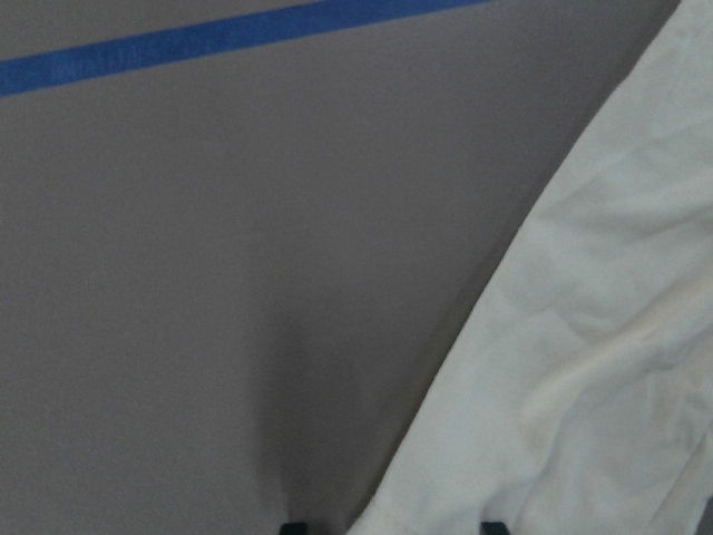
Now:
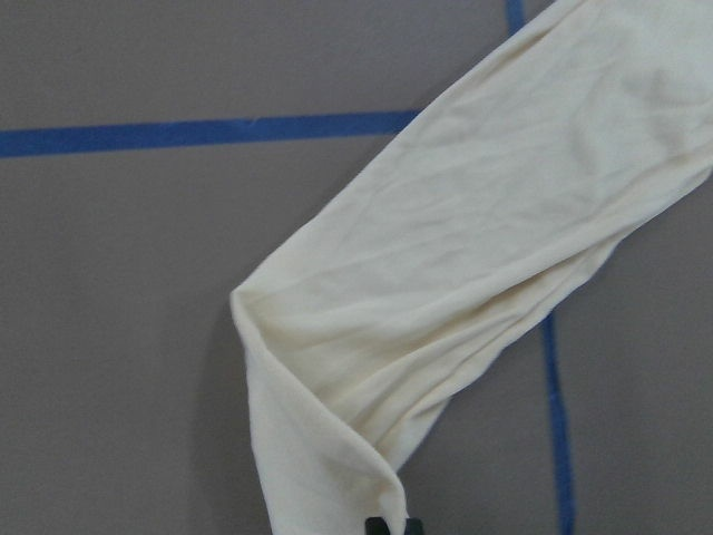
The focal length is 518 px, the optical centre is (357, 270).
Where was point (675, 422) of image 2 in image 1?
out of view
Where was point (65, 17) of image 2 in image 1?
out of view
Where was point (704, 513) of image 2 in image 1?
out of view
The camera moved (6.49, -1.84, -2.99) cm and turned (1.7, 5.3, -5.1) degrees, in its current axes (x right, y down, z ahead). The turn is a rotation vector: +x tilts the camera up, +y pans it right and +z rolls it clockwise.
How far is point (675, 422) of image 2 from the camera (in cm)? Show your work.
Match in image 1: out of view, so can't triangulate
Estimated depth ~ 24.6 cm
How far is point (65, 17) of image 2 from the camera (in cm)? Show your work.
Match in image 1: out of view, so can't triangulate
Estimated depth ~ 18.7 cm
